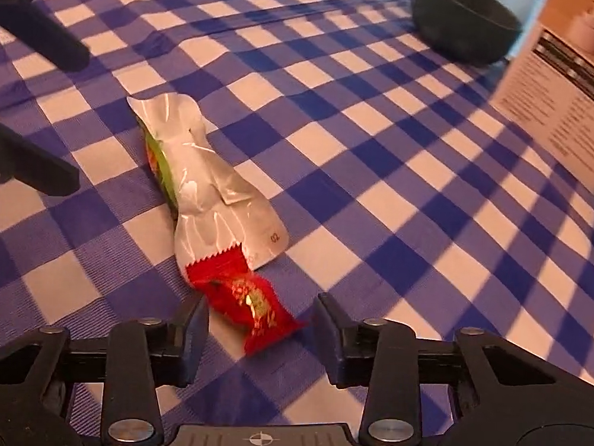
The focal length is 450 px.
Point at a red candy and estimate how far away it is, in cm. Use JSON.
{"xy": [256, 308], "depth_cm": 16.2}
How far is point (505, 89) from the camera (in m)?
0.347
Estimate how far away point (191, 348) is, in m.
0.097
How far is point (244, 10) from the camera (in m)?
0.365
